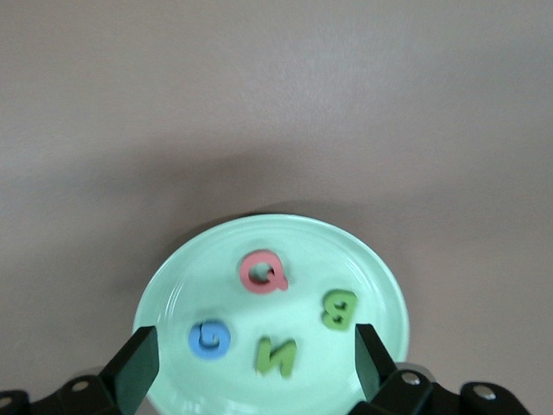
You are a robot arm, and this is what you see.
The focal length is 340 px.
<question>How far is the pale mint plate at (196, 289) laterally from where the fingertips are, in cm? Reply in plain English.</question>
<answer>Approximately 5.0 cm left.</answer>
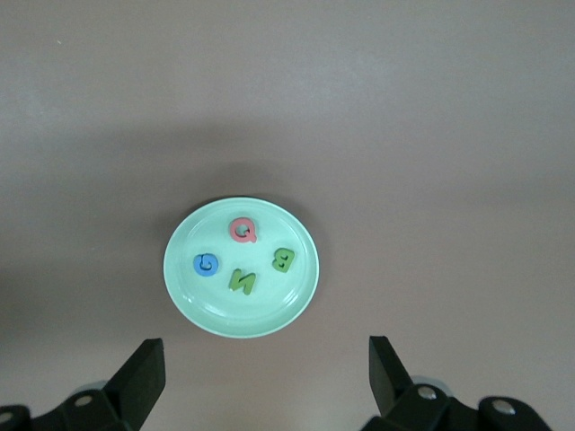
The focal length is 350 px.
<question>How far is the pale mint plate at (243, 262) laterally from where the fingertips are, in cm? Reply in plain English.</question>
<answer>Approximately 4.9 cm left.</answer>
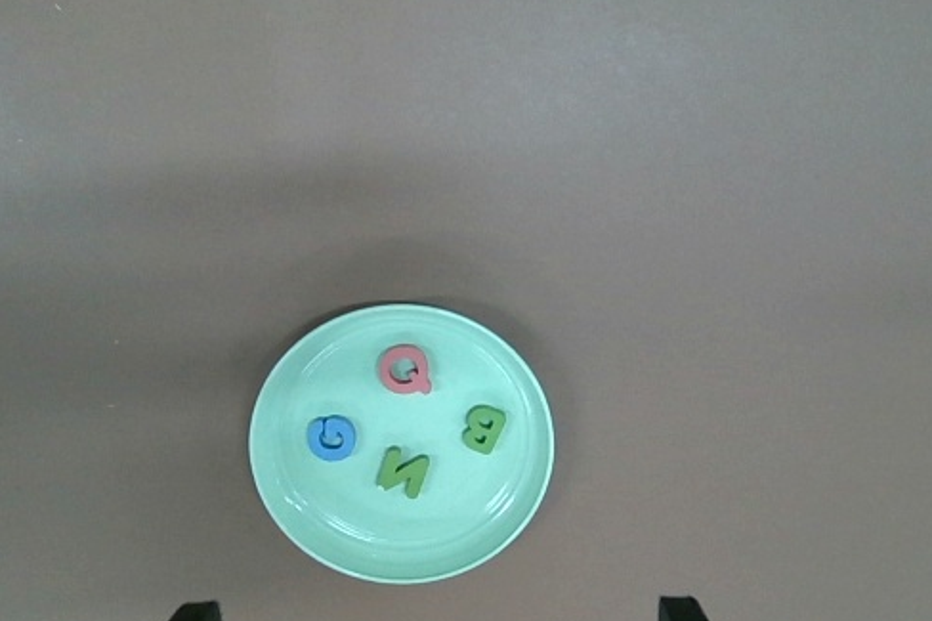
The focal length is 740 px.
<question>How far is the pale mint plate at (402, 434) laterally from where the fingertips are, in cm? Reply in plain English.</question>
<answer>Approximately 4.6 cm left.</answer>
